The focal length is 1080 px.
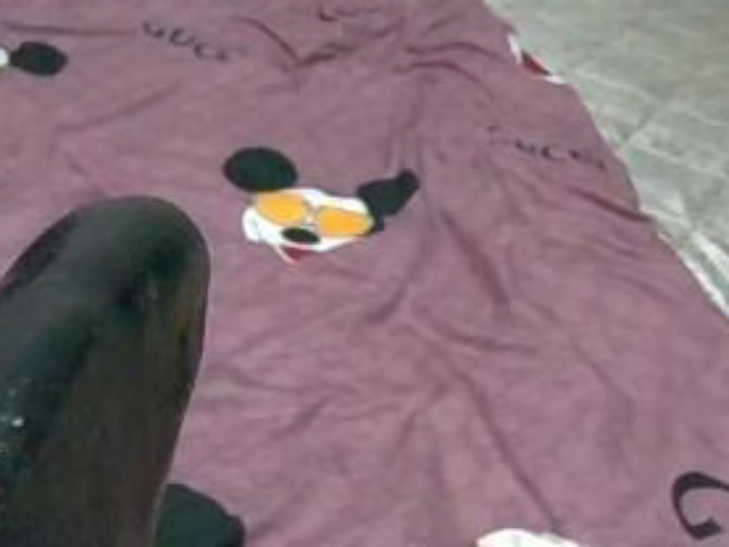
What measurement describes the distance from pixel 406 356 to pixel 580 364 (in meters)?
0.104

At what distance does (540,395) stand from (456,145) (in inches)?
10.90

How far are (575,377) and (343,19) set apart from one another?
489mm

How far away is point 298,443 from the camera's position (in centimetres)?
57.6

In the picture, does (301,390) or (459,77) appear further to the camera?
(459,77)

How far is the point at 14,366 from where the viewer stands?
73 mm

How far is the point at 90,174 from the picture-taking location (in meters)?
0.755

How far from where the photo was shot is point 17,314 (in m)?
0.079

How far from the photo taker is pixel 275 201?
2.486 ft

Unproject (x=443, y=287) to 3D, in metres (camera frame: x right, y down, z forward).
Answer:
(0.052, 0.008, 0.695)

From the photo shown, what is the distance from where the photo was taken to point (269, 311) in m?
0.663

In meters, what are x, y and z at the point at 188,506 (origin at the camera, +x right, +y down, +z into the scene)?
(-0.084, 0.111, 0.536)

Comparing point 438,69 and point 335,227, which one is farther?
point 438,69

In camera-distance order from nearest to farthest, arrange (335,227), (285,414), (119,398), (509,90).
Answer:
(119,398)
(285,414)
(335,227)
(509,90)

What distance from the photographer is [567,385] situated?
624 millimetres

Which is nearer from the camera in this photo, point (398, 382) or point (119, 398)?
point (119, 398)

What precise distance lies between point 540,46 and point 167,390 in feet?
3.307

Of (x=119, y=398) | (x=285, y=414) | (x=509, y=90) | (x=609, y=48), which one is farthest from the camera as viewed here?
(x=609, y=48)

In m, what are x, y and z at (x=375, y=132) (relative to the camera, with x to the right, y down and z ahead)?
(0.009, -0.112, 0.842)

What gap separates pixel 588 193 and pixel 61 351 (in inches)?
30.03

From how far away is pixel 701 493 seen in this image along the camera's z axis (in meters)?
0.567

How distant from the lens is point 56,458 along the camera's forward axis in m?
0.071

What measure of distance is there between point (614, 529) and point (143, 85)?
0.512 metres
